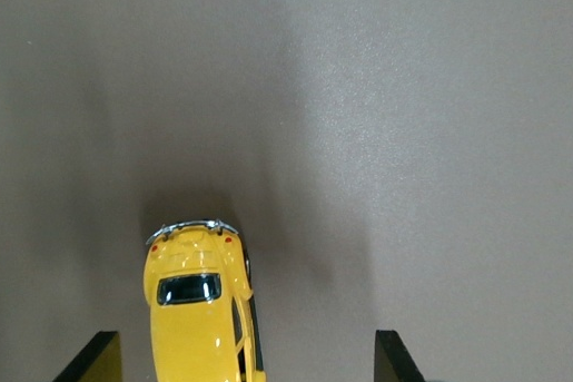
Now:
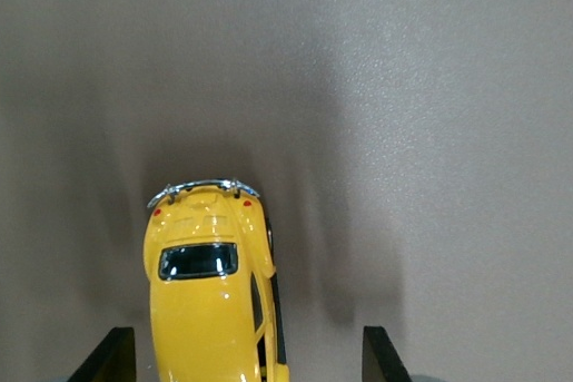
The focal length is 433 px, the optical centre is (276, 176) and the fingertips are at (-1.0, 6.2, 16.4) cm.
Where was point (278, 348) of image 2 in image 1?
[256, 357]
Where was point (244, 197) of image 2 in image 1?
[225, 234]
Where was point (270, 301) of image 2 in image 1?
[249, 318]
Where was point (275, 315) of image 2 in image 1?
[253, 329]
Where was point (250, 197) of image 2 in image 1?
[231, 234]
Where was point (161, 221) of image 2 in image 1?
[158, 255]
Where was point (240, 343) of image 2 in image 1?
[223, 355]
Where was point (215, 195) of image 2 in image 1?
[202, 233]
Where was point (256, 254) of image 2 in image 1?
[236, 281]
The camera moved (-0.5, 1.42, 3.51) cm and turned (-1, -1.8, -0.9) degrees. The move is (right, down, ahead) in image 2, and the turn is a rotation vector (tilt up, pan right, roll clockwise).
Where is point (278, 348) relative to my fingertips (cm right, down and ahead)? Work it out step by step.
Match in image 1: (256, 357)
Lens distortion: small
Without the rotation = (256, 357) rotated by (1, 1.8, 0.9) degrees = (267, 348)
Parallax in x = 267 − 278 = -11 px
Pixels from centre = 267 − 276 = -9 px
Depth = (focal length × move right − pixels from centre × move ahead) / parallax = (433 × (-0.5) − (-9) × 3.51) / (-11) = (-216.5 − (-31.59)) / (-11) = -184.91 / (-11) = 16.8 cm
Right of the camera = (x − centre x) × depth / focal length = (278 − 276) × 16.8 / 433 = 0.1 cm
Down from the camera = (y − centre y) × depth / focal length = (348 − 176) × 16.8 / 433 = 6.7 cm
Offset = (right, down, depth) − fingertips = (0.1, 6.7, 16.8) − (-1.0, 6.2, 16.4) = (1.1, 0.5, 0.4) cm
If I closed now, would that point be between the fingertips? yes
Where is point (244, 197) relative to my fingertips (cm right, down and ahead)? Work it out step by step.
Match in image 1: (225, 234)
Lens distortion: small
Without the rotation = (225, 234) rotated by (1, 1.8, 0.9) degrees = (238, 225)
Parallax in y = 225 − 197 = 28 px
Pixels from centre = 225 − 176 = 49 px
Depth = (focal length × move down − pixels from centre × move ahead) / parallax = (433 × 1.42 − 49 × 3.51) / 28 = (614.86 − 171.99) / 28 = 442.87 / 28 = 15.8 cm
Right of the camera = (x − centre x) × depth / focal length = (244 − 276) × 15.8 / 433 = -1.2 cm
Down from the camera = (y − centre y) × depth / focal length = (197 − 176) × 15.8 / 433 = 0.8 cm
Offset = (right, down, depth) − fingertips = (-1.2, 0.8, 15.8) − (-1.0, 6.2, 16.4) = (-0.2, -5.4, -0.6) cm
If I closed now, would that point be between the fingertips? no
